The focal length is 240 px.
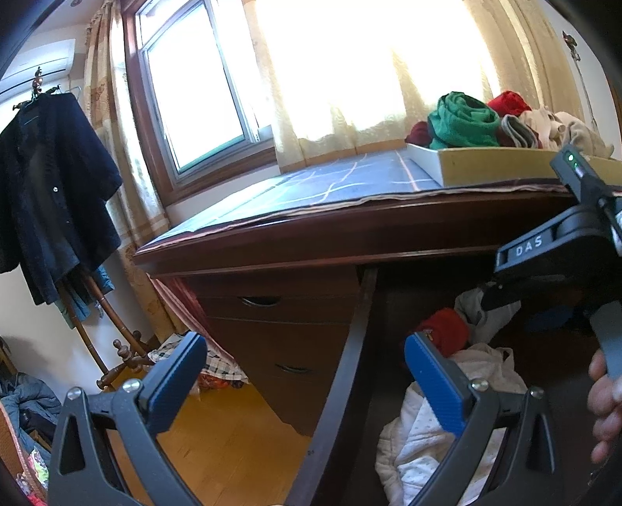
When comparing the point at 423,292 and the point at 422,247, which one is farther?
the point at 423,292

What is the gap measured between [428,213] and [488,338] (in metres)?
0.132

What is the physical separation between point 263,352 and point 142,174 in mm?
1146

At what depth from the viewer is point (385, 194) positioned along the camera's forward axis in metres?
0.177

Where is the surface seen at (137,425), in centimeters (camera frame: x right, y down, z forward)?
(-5.0, 4.9, 4.1)

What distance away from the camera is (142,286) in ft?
3.600

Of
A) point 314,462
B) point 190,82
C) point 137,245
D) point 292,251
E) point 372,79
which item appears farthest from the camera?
point 137,245

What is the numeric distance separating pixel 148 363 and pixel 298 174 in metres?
1.054

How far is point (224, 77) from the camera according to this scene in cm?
78.6

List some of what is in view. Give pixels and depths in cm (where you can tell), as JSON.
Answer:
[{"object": "white dotted garment", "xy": [429, 441], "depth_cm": 9.2}, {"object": "dark coat", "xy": [50, 186]}, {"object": "open drawer", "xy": [353, 351], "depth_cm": 14.5}]

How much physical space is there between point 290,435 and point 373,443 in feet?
2.307

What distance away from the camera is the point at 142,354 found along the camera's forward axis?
0.848 meters

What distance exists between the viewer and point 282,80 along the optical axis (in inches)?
24.47

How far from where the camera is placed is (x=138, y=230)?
105.0 centimetres

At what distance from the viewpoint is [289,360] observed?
39.5 cm

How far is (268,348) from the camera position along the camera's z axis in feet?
1.302

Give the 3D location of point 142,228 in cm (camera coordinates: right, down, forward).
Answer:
(-91.1, -14.5, 105.8)
